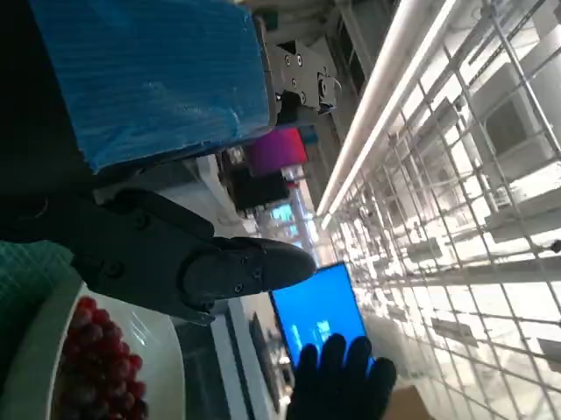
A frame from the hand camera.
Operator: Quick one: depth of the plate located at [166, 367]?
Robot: In this image, the depth of the plate located at [166, 367] is roughly 0.43 m.
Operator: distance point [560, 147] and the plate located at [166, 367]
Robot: The Euclidean distance from point [560, 147] to the plate located at [166, 367] measures 2.85 m.
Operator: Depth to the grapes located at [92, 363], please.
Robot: The estimated depth of the grapes located at [92, 363] from the camera is 0.29 m.
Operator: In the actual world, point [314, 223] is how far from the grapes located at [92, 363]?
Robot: A straight line from point [314, 223] to the grapes located at [92, 363] would be 5.38 m long.
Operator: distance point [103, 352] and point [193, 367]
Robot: In the real scene, point [103, 352] and point [193, 367] are separated by 1.34 m, point to point.
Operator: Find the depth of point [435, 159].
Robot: In camera coordinates, point [435, 159] has a depth of 3.89 m.
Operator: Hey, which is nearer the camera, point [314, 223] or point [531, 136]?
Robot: Looking at point [314, 223] and point [531, 136], what sits nearer the lens is point [531, 136].
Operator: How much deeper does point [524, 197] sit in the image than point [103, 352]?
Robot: From the camera, point [524, 197] is more distant than point [103, 352] by 2.54 m.
